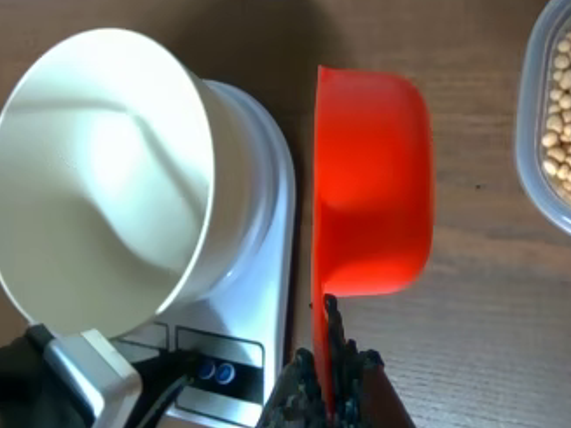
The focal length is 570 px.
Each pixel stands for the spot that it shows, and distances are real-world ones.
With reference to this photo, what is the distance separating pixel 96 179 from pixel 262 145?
12.1 centimetres

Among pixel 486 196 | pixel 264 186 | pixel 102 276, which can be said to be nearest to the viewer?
pixel 486 196

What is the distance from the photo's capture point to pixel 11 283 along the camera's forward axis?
329mm

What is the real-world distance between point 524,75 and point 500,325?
136 millimetres

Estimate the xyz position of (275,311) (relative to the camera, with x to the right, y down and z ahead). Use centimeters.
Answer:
(-0.6, 5.8, 33.9)

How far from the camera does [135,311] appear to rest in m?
0.320

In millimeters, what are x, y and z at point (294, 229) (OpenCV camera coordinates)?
(6, 10, 358)

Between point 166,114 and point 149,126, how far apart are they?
0.017 metres

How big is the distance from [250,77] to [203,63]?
42 mm

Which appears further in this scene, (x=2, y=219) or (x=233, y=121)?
(x=2, y=219)

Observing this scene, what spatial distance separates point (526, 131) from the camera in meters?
0.231

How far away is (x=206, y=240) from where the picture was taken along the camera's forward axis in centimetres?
27.1

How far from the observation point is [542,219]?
292mm

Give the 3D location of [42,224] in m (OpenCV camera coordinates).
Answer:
(-0.150, 0.006, 0.359)

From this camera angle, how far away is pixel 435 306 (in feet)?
1.034

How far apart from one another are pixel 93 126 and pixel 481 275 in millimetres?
257

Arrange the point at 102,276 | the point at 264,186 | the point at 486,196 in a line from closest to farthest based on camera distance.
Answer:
1. the point at 486,196
2. the point at 264,186
3. the point at 102,276

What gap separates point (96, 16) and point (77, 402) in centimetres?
32.2

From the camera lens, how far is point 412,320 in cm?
32.1

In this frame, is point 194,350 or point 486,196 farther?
point 194,350

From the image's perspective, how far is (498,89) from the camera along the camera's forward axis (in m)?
0.305

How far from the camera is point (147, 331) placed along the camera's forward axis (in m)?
0.385

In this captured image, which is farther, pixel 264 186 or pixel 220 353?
pixel 220 353
